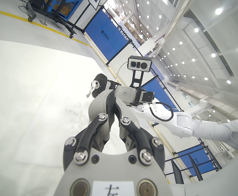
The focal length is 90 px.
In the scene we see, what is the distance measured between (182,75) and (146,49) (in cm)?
320.7

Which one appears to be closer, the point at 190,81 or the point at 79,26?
the point at 79,26

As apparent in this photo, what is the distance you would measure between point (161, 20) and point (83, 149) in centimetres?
628.7

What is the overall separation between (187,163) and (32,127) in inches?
181.24

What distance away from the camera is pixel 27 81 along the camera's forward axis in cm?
23.8

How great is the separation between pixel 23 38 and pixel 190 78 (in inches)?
301.69

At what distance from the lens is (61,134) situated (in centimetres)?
23.9

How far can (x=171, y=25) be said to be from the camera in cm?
379.7

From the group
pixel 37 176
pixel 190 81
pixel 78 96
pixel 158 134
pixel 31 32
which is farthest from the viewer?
pixel 190 81

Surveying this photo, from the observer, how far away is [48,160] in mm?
189

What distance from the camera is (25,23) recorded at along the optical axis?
1.213 m

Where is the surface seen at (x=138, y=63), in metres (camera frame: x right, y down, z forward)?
(0.065, -0.097, 0.245)

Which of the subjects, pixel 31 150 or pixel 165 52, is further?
pixel 165 52

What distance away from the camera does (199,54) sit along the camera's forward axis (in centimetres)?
401.9

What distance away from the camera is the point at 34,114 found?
0.214 meters

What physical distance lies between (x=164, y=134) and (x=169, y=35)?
5.131 meters

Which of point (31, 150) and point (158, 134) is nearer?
point (31, 150)

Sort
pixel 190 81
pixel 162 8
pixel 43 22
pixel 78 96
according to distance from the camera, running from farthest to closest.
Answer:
pixel 190 81 > pixel 162 8 > pixel 43 22 > pixel 78 96

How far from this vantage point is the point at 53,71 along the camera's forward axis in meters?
0.333

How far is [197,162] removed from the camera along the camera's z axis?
289.5 centimetres

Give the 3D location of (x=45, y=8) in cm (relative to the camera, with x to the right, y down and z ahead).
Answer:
(-145.8, -185.6, 160.6)

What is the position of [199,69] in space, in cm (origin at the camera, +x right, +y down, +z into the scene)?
(462.1, -156.5, 461.6)

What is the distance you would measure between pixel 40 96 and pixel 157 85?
119.74 inches
